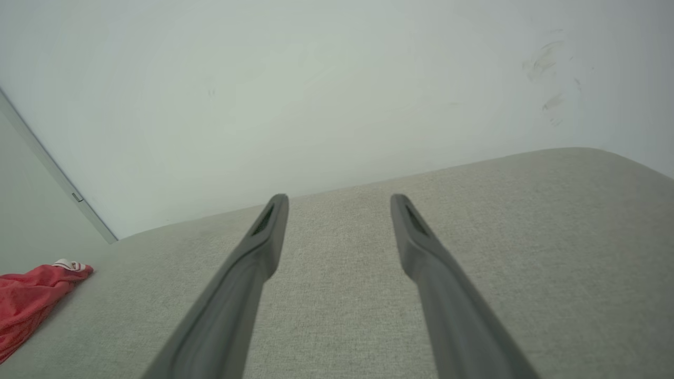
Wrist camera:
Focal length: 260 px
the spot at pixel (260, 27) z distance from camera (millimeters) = 556
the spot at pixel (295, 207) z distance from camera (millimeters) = 488
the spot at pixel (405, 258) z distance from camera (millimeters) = 84
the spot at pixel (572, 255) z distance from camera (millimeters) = 234
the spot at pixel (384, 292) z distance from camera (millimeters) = 253
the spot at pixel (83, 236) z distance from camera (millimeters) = 841
